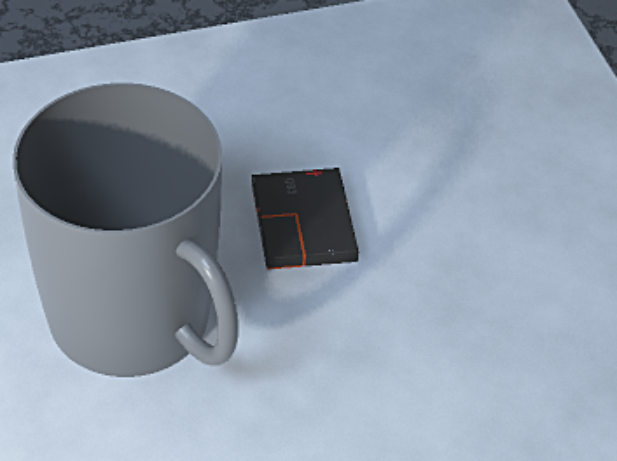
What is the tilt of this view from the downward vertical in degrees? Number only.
41
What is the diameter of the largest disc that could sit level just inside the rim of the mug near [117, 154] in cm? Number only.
9.7
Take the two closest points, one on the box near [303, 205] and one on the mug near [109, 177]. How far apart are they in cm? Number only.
3.6
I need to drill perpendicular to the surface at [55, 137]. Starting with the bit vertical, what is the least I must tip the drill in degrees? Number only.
89
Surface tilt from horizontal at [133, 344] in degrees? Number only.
85
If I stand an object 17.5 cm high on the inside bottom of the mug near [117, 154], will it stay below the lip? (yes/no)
no
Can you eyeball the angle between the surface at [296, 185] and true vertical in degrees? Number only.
90
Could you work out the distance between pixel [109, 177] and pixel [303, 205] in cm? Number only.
11.8
